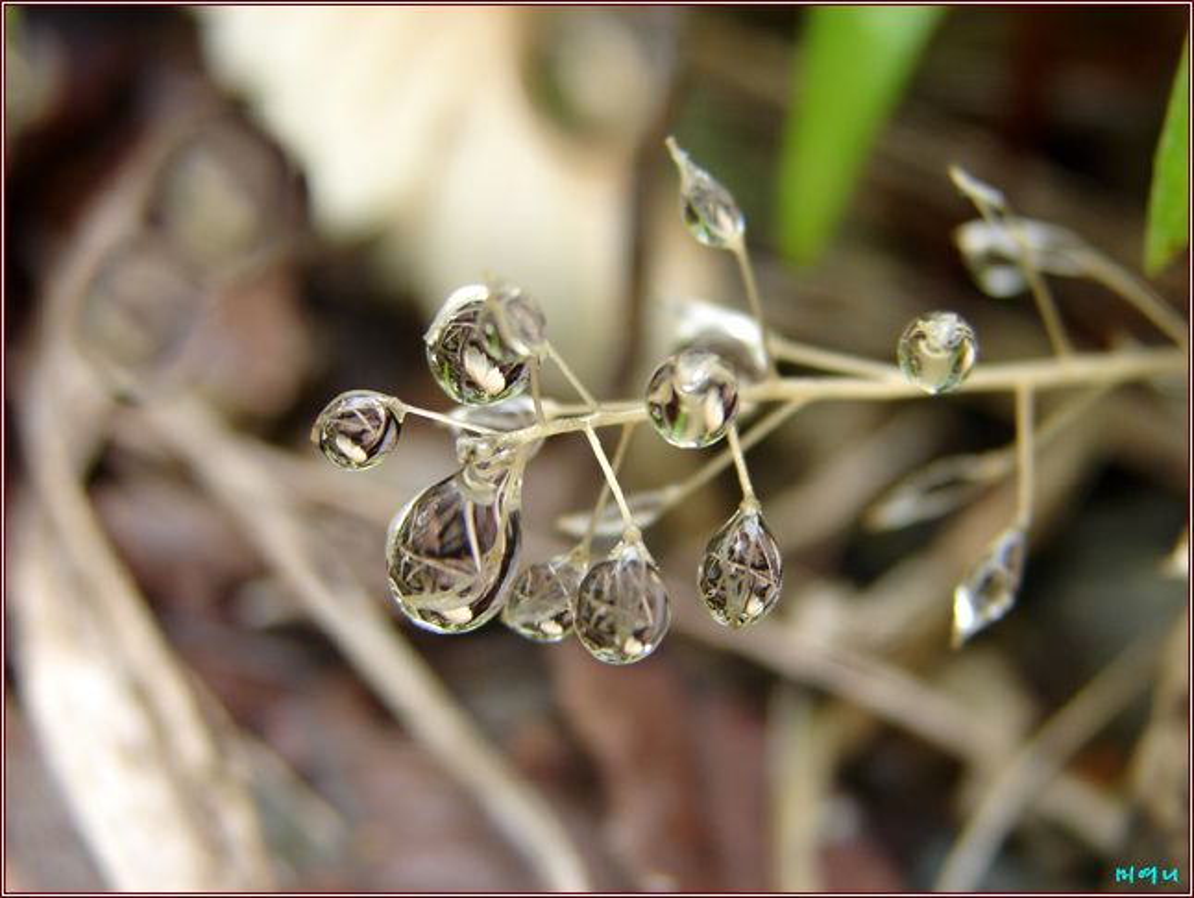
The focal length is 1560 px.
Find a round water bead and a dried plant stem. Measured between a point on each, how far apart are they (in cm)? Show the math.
Round water bead: at (453, 553), depth ~ 4.2 cm
Dried plant stem: at (368, 638), depth ~ 6.7 cm
Gap across the image ~ 0.8 cm
Depth gap = 6.7 - 4.2 = 2.5 cm
Total distance = sqrt(gap across the image**2 + depth gap**2) = sqrt(0.8**2 + 2.5**2) = 2.6 cm
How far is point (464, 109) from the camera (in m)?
0.08
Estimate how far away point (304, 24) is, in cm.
7.7
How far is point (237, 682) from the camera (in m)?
0.07
